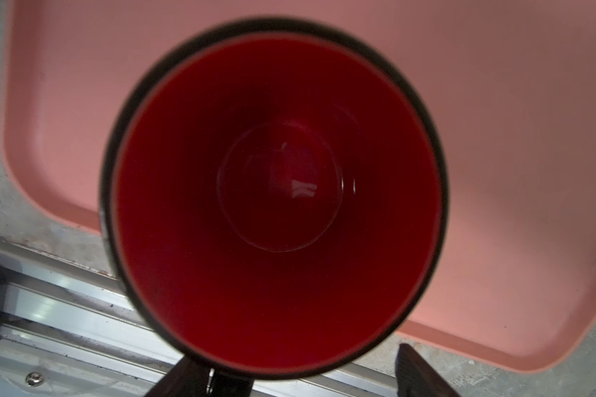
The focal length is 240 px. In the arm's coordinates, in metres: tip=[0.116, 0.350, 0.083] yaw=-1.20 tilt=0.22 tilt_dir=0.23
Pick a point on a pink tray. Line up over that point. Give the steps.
Pink tray: at (526, 69)
Where the gripper would land: (291, 273)
Offset right in the image ~ 0.136 m
Offset up in the image ~ 0.117 m
Image right, in the arm's axes = (cos(yaw), sin(yaw)) = (cos(-1.20), sin(-1.20)) = (0.362, -0.932)
Image up, in the arm's axes = (-sin(yaw), cos(yaw)) = (0.932, 0.362)
Move = offset right * image right + offset up * image up = 0.136 * (0.362, -0.932) + 0.117 * (0.932, 0.362) = (0.158, -0.084) m
Goal = tip + move = (0.116, 0.350) + (0.158, -0.084) = (0.274, 0.266) m
Length of the move = sqrt(0.158**2 + (-0.084)**2) = 0.179 m
Lined up already (within 0.02 m)? 0.179 >= 0.02, so no
